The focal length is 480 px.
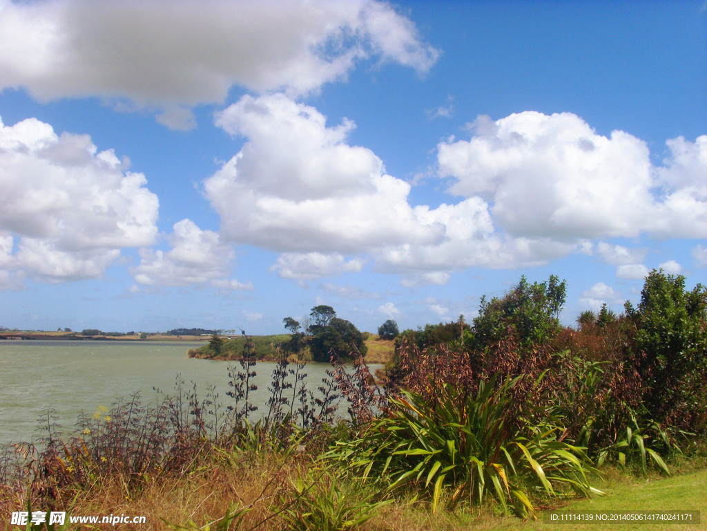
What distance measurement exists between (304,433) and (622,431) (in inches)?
179

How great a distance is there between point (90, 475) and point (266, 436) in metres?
2.21

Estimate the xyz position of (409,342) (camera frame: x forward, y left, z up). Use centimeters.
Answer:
(732, -85, -117)

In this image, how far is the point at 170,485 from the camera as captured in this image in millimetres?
5105

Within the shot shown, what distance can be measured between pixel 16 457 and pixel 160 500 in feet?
10.6

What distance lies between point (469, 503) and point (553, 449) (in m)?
1.15

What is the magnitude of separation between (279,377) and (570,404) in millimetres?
4316

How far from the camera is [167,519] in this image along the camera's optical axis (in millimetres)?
4066

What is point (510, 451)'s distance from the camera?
5.37 metres

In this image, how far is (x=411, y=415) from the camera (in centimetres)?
627

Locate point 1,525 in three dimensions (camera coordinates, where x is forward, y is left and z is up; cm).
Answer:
(396, 291, -214)

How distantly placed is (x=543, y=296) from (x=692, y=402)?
29.2 feet

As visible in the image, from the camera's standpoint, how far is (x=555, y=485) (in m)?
5.34

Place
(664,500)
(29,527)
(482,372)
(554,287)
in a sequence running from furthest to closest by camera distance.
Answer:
(554,287), (482,372), (664,500), (29,527)

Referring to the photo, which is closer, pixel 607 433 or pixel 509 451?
pixel 509 451

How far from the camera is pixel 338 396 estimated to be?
7.55 metres

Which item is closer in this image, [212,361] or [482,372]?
[482,372]

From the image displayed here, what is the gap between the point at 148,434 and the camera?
271 inches

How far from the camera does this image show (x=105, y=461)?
5.55 metres

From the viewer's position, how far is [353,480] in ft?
17.0

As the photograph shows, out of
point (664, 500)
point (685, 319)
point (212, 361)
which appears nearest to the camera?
point (664, 500)

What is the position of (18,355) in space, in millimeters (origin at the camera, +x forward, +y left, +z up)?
(57562, 40125, -10725)

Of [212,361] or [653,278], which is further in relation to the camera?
[212,361]
